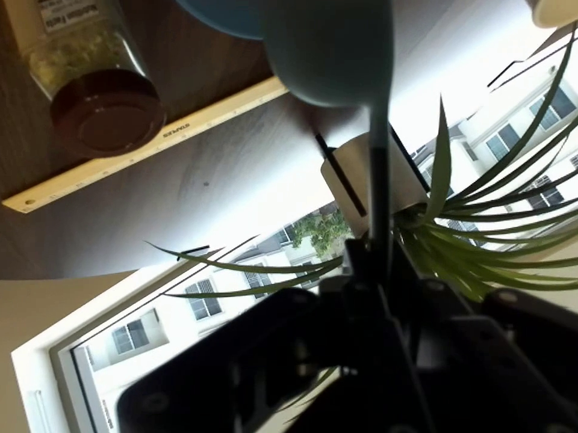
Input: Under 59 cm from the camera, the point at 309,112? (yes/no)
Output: yes
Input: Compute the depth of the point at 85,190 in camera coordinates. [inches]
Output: around 16.3 in
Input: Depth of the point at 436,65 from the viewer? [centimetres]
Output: around 50.3 cm
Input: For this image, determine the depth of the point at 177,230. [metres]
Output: around 0.598 m
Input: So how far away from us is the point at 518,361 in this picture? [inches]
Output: around 3.5 in
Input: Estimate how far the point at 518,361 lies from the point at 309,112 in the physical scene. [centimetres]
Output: around 40.6 cm
